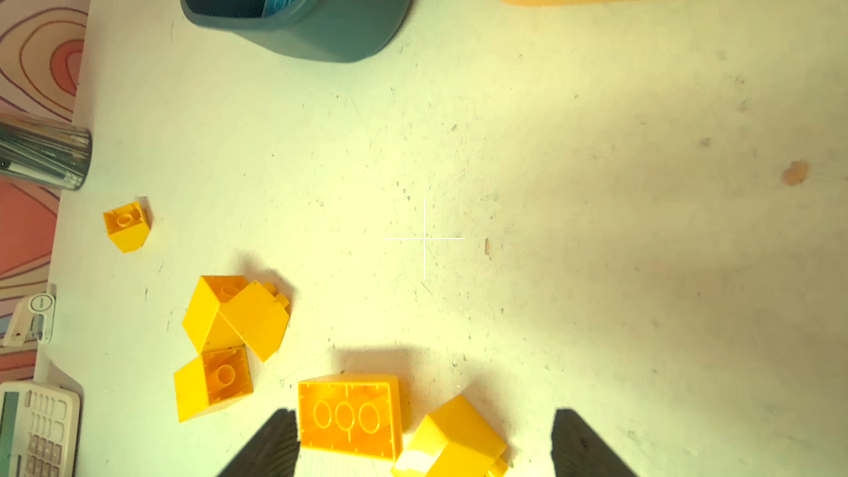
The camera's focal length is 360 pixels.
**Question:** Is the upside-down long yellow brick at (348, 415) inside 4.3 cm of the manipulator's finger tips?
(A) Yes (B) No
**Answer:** (B) No

